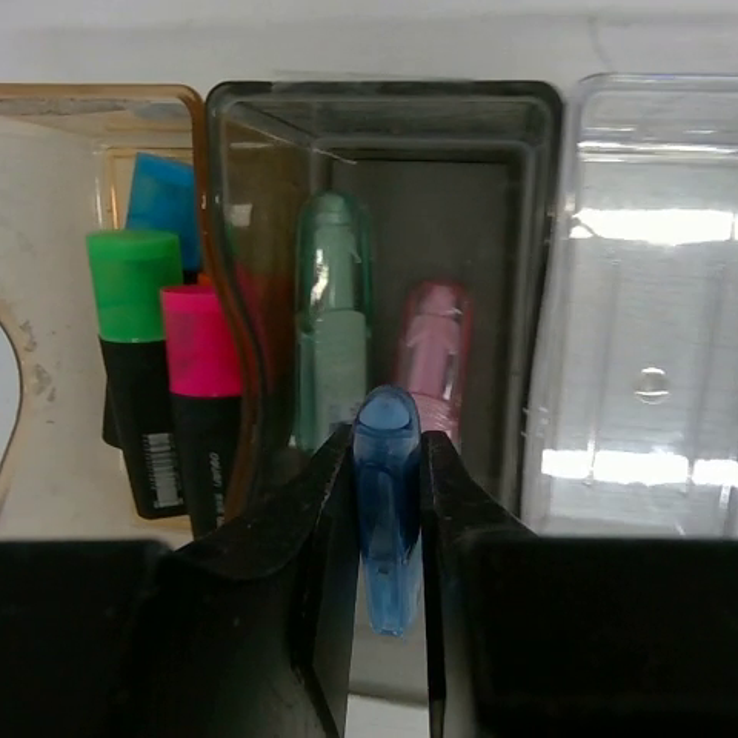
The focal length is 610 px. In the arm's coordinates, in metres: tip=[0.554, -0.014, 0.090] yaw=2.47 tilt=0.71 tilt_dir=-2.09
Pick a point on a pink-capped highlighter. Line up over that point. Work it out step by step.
Pink-capped highlighter: at (438, 311)
Going straight down, the gripper lands at: (394, 442)
Offset right in the image ≈ 0.005 m
Offset up in the image ≈ 0.029 m
Image right, in the arm's axes = (cos(yaw), sin(yaw)) = (cos(2.47), sin(2.47)) = (-0.783, 0.622)
Image up, in the arm's axes = (-sin(yaw), cos(yaw)) = (-0.622, -0.783)
Move = offset right × image right + offset up × image up = 0.005 × (-0.783, 0.622) + 0.029 × (-0.622, -0.783) = (-0.022, -0.020) m
Target = tip + move = (0.554, -0.014) + (-0.022, -0.020) = (0.532, -0.034) m
Length of the move = √((-0.022)² + (-0.020)²) = 0.030 m
Lined up before moving (within 0.02 m)? 0.030 ≥ 0.02, so no
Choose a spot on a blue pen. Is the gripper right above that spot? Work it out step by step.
Blue pen: at (388, 423)
Going straight down, the gripper lands at: (394, 442)
Offset right in the image ≈ 0.003 m
Offset up in the image ≈ 0.011 m
Image right, in the arm's axes = (cos(yaw), sin(yaw)) = (cos(2.47), sin(2.47)) = (-0.783, 0.622)
Image up, in the arm's axes = (-sin(yaw), cos(yaw)) = (-0.622, -0.783)
Move = offset right × image right + offset up × image up = 0.003 × (-0.783, 0.622) + 0.011 × (-0.622, -0.783) = (-0.009, -0.007) m
Target = tip + move = (0.554, -0.014) + (-0.009, -0.007) = (0.545, -0.021) m
Length of the move = √((-0.009)² + (-0.007)²) = 0.011 m
Lined up (within 0.02 m)? 0.011 < 0.02, so yes
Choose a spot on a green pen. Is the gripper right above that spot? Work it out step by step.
Green pen: at (332, 234)
Going straight down, the gripper lands at: (394, 442)
Offset right in the image ≈ -0.027 m
Offset up in the image ≈ 0.054 m
Image right, in the arm's axes = (cos(yaw), sin(yaw)) = (cos(2.47), sin(2.47)) = (-0.783, 0.622)
Image up, in the arm's axes = (-sin(yaw), cos(yaw)) = (-0.622, -0.783)
Move = offset right × image right + offset up × image up = -0.027 × (-0.783, 0.622) + 0.054 × (-0.622, -0.783) = (-0.012, -0.059) m
Target = tip + move = (0.554, -0.014) + (-0.012, -0.059) = (0.542, -0.073) m
Length of the move = √((-0.012)² + (-0.059)²) = 0.060 m
Lined up (within 0.02 m)? 0.060 ≥ 0.02, so no
